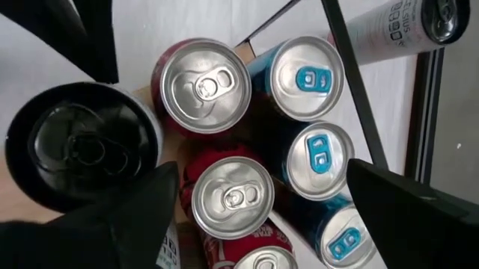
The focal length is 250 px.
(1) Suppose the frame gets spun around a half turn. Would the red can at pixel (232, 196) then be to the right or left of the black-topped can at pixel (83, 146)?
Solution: Left
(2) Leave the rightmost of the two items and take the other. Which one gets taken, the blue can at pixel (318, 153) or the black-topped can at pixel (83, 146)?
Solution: The black-topped can
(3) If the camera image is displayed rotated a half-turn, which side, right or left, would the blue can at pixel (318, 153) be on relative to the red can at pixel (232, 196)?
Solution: Left
